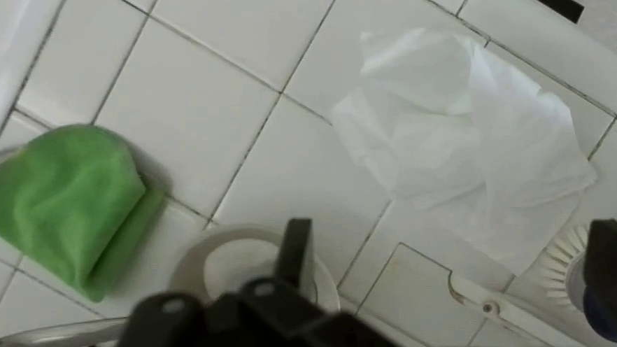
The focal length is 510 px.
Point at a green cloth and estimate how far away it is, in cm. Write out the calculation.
Position in the image: (67, 200)
Edge pixels: (13, 154), (141, 244)
Apparent span = sqrt((141 - 13)^2 + (244 - 154)^2) = 156 px
True span ≈ 11.5 cm
Depth = focal length * true span / apparent span = 510 * 11.5 / 156 = 37.6 cm
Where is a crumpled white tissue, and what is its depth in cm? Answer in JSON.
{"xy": [464, 138], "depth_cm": 33.7}
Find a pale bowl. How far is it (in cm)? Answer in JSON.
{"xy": [329, 284], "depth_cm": 39.8}
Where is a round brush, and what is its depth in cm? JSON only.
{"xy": [566, 271], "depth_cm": 38.6}
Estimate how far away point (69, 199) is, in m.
0.372
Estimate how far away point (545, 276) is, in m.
0.398
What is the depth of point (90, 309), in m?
0.409
